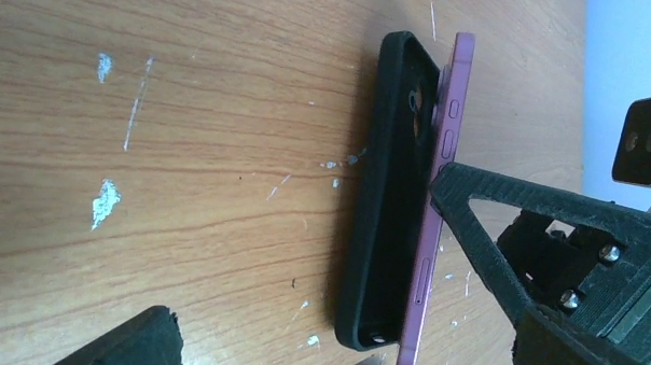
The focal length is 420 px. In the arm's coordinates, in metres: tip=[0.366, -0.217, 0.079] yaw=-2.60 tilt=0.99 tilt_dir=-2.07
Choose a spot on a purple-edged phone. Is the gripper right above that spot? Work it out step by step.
Purple-edged phone: at (454, 80)
Where the gripper would land: (182, 285)
Error right in the image: about 0.087 m
Error up in the image: about 0.074 m
Image right, in the arm's axes = (cos(yaw), sin(yaw)) = (cos(-2.60), sin(-2.60)) = (-0.857, -0.516)
Image up, in the arm's axes = (-sin(yaw), cos(yaw)) = (0.516, -0.857)
Move = error right * image right + error up * image up = 0.087 * (-0.857, -0.516) + 0.074 * (0.516, -0.857) = (-0.036, -0.108) m
Goal = tip + move = (0.366, -0.217) + (-0.036, -0.108) = (0.330, -0.325) m
Length of the move = sqrt((-0.036)^2 + (-0.108)^2) = 0.114 m
Lined up (within 0.02 m)? 0.114 >= 0.02, so no
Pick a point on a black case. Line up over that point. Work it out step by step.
Black case: at (377, 276)
Where the gripper would land: (182, 285)
Error right in the image: about 0.097 m
Error up in the image: about -0.013 m, after correcting for the viewing angle (in raw pixels, the point is above the landing spot)
Image right, in the arm's axes = (cos(yaw), sin(yaw)) = (cos(-2.60), sin(-2.60)) = (-0.857, -0.516)
Image up, in the arm's axes = (-sin(yaw), cos(yaw)) = (0.516, -0.857)
Move = error right * image right + error up * image up = 0.097 * (-0.857, -0.516) + (-0.013) * (0.516, -0.857) = (-0.090, -0.039) m
Goal = tip + move = (0.366, -0.217) + (-0.090, -0.039) = (0.276, -0.256) m
Length of the move = sqrt((-0.090)^2 + (-0.039)^2) = 0.098 m
Already lined up (within 0.02 m)? 0.098 >= 0.02, so no
